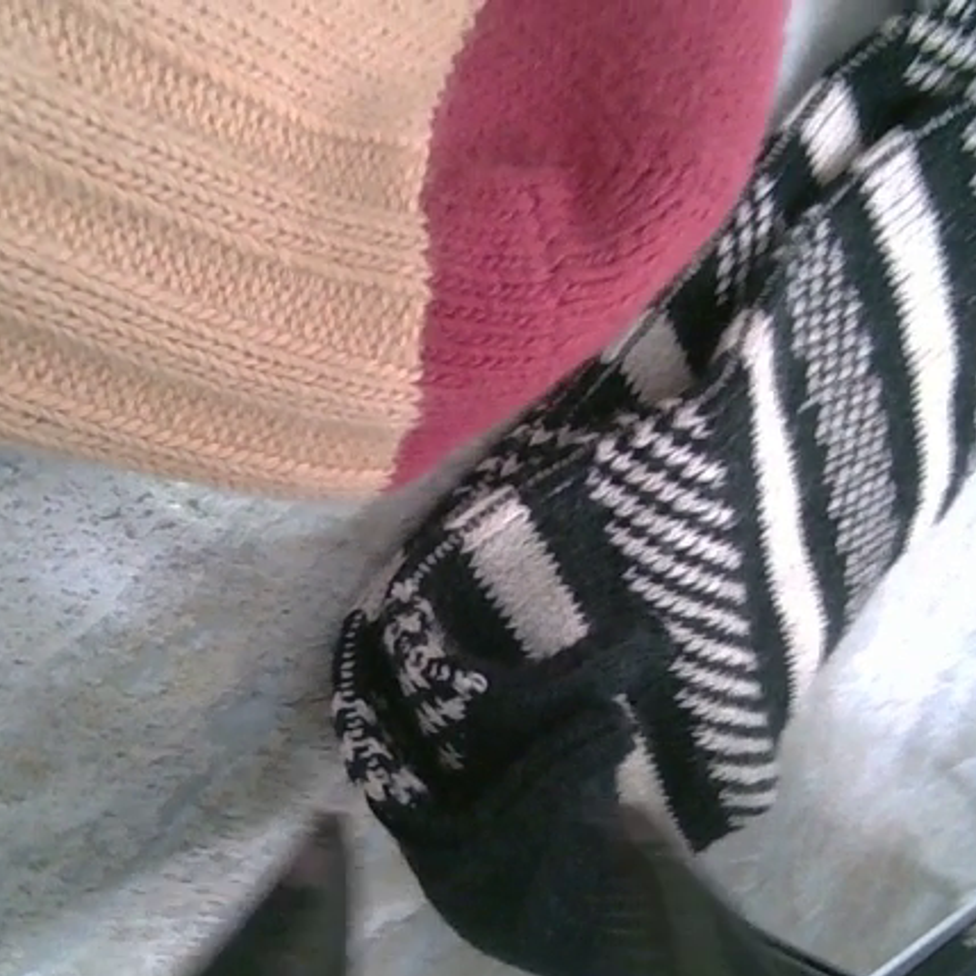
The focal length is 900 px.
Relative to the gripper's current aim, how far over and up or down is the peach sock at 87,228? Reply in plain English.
The gripper is lined up with the peach sock at 87,228 once it moves 2.9 centimetres to the left and 6.4 centimetres up.
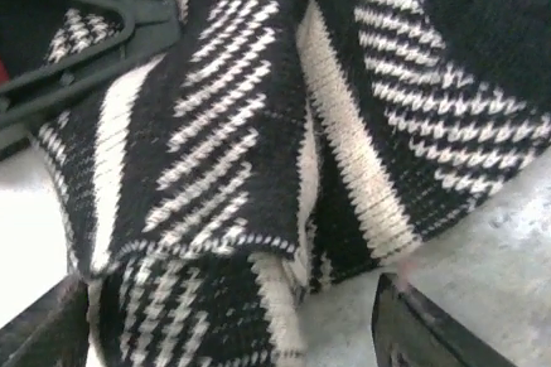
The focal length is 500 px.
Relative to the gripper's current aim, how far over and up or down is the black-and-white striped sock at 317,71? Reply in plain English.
The gripper is lined up with the black-and-white striped sock at 317,71 once it moves 2.0 centimetres to the right and 3.2 centimetres up.
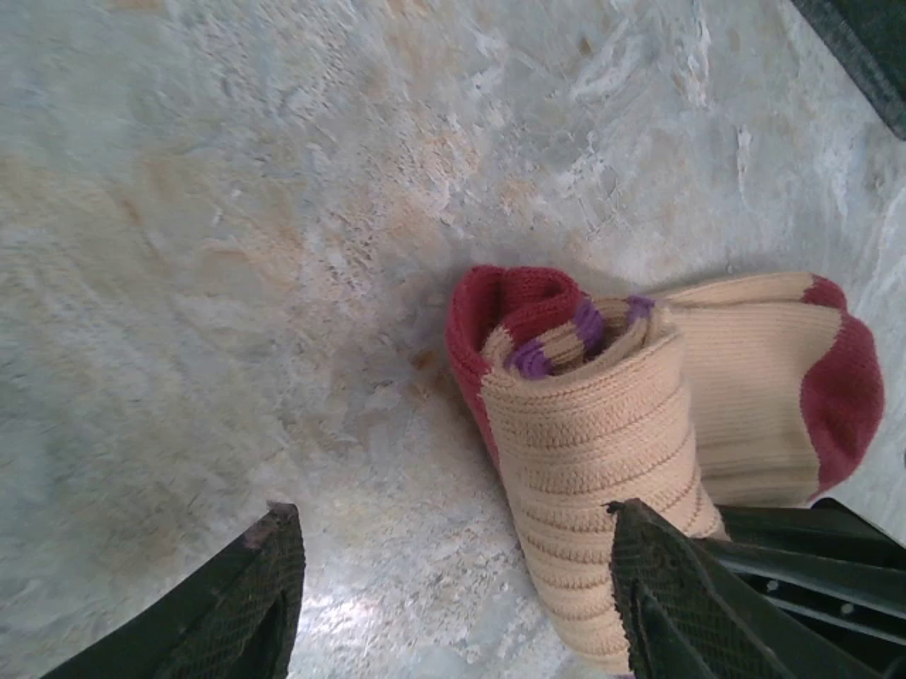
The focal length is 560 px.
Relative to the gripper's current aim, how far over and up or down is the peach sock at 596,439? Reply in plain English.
The gripper is lined up with the peach sock at 596,439 once it moves 2.8 centimetres to the right and 0.5 centimetres up.
